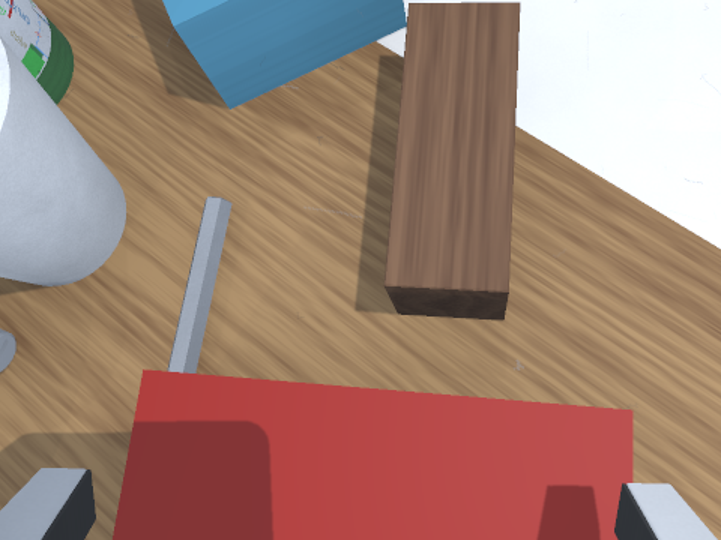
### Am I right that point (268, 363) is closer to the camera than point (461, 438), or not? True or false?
False

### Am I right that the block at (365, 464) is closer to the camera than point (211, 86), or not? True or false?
True

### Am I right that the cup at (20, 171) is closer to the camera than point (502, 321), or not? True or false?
True

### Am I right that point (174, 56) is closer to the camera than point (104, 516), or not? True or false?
False

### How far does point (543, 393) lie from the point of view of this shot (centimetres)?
20.8 cm

